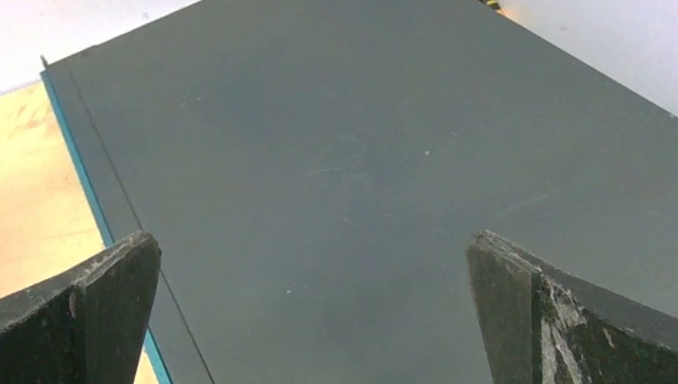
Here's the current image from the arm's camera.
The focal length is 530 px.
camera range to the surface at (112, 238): 27.0 cm
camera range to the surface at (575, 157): 27.4 cm
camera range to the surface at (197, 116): 32.4 cm
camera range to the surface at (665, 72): 31.4 cm
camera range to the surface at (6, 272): 31.5 cm
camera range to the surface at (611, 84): 30.5 cm
